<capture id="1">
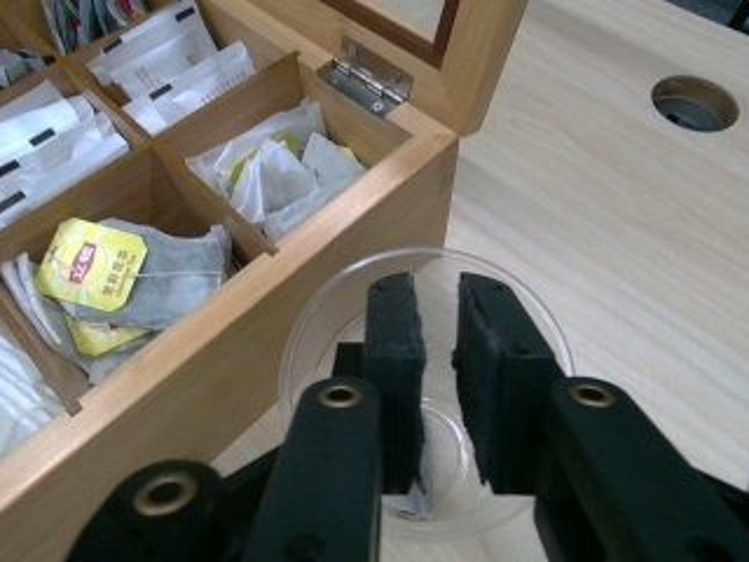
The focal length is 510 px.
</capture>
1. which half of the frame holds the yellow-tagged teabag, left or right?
left
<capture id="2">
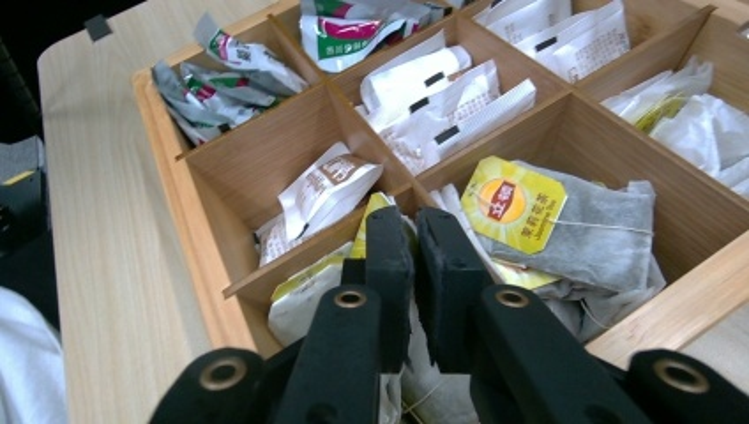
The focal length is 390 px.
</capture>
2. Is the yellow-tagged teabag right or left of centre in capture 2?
right
